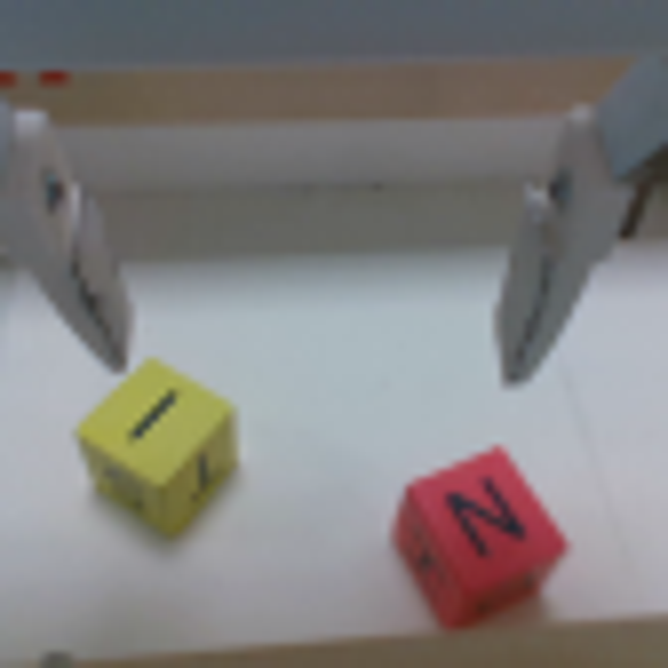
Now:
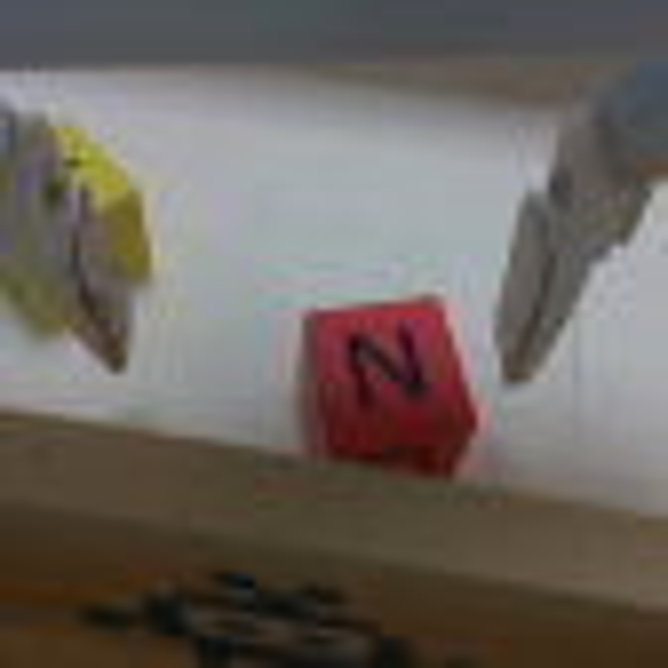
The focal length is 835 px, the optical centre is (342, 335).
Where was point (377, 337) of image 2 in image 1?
[470, 493]
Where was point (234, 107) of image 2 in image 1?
[251, 294]
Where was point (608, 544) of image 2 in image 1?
out of view
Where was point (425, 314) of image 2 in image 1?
[498, 463]
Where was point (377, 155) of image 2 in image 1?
[384, 313]
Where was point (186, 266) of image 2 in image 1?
[262, 450]
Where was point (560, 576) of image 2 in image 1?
out of view
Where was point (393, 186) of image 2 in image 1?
[407, 338]
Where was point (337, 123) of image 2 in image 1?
[342, 290]
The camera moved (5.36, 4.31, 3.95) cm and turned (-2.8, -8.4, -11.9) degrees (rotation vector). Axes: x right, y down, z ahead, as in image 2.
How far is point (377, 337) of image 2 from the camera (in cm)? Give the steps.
In image 1: (470, 493)
Lens distortion: small
Without the rotation = (470, 493) rotated by (2.8, 8.4, 11.9) degrees = (564, 492)
Parallax in x = 564 - 377 = 187 px
Pixels from centre = 564 - 342 = 222 px
Depth = (focal length * move right - pixels from centre * move ahead) / parallax = (835 * 5.36 - 222 * 3.95) / 187 = (4475.6 - 876.9) / 187 = 3598.7 / 187 = 19.2 cm
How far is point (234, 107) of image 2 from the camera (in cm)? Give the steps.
In image 1: (251, 294)
Lens distortion: small
Without the rotation = (251, 294) rotated by (2.8, 8.4, 11.9) degrees = (387, 248)
Parallax in x = 387 - 234 = 153 px
Pixels from centre = 387 - 342 = 45 px
Depth = (focal length * move right - pixels from centre * move ahead) / parallax = (835 * 5.36 - 45 * 3.95) / 153 = (4475.6 - 177.75) / 153 = 4297.85 / 153 = 28.1 cm
